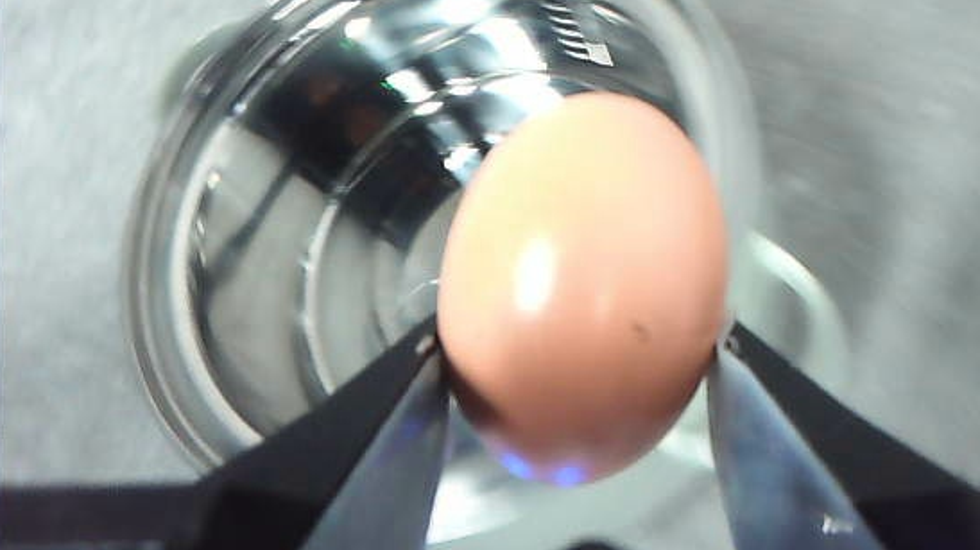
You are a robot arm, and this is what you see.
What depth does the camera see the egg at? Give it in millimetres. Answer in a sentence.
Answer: Seen from the camera, the egg lies at a depth of 102 mm.
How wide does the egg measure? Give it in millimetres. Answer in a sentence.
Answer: The egg measures 40 mm across.
